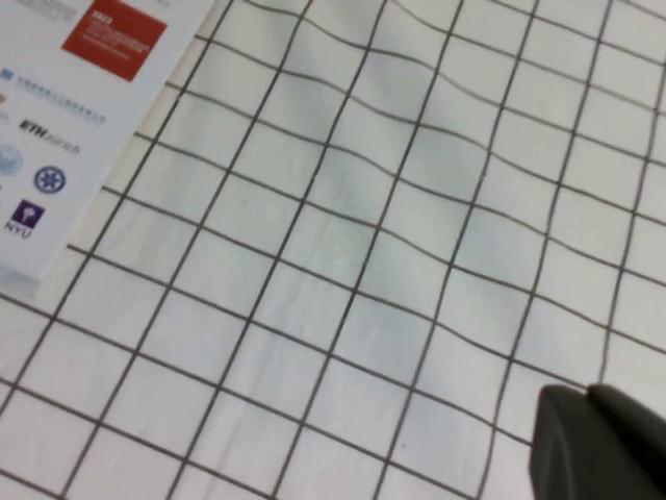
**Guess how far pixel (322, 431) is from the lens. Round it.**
33 cm

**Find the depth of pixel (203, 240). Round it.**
36 cm

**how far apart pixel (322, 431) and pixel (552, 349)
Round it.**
14 cm

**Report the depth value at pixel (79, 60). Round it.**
38 cm

